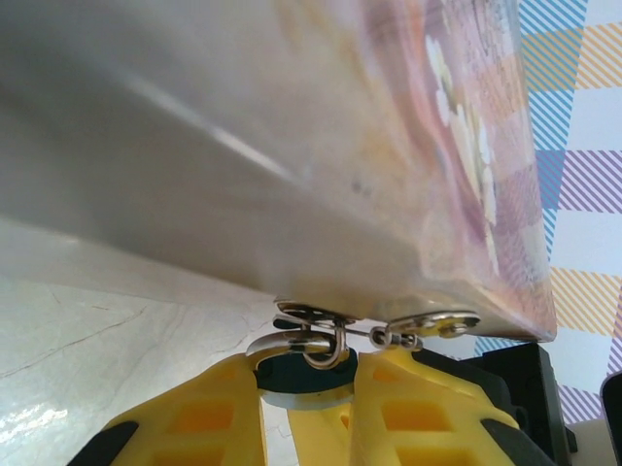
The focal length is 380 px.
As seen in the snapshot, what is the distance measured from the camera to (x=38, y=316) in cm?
12.5

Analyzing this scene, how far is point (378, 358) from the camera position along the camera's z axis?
3.38 inches

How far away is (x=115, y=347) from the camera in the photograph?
0.494 ft

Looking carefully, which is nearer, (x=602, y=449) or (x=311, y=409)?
(x=311, y=409)

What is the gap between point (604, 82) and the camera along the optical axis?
538 millimetres

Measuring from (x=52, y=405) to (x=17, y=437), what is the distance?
0.01 metres

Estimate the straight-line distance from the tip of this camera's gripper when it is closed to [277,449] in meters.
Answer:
0.21

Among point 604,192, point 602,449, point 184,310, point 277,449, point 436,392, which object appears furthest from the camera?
point 604,192

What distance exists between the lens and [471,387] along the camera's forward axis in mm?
124

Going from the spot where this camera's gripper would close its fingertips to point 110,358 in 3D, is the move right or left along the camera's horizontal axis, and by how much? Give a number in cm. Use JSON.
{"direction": "left", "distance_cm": 7.8}

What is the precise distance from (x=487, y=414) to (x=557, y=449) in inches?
3.46

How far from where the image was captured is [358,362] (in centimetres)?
8.7

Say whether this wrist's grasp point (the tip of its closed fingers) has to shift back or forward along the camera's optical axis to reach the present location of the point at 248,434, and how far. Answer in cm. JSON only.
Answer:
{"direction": "back", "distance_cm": 3.4}

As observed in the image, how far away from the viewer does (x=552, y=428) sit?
0.13 meters

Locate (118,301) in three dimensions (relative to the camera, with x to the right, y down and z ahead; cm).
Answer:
(-7.3, 2.6, 14.9)

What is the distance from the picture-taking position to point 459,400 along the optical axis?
2.71 inches

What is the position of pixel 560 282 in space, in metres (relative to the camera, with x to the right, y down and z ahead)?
(0.386, 0.072, 0.572)

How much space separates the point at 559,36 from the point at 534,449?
2.288ft

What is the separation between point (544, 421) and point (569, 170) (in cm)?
55.7

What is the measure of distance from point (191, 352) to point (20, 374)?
0.07 meters

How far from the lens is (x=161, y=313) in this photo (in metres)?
0.17

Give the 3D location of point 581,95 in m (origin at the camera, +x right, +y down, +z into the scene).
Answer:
(0.404, -0.203, 0.552)

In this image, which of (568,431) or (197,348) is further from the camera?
(197,348)

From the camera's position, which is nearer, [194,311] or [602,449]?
[602,449]

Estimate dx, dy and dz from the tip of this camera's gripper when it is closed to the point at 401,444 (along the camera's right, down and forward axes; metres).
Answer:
(0.014, -0.003, -0.035)

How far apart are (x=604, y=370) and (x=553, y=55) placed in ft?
1.54

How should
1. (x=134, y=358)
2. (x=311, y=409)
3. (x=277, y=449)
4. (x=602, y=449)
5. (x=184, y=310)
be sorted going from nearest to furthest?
(x=311, y=409), (x=602, y=449), (x=134, y=358), (x=184, y=310), (x=277, y=449)
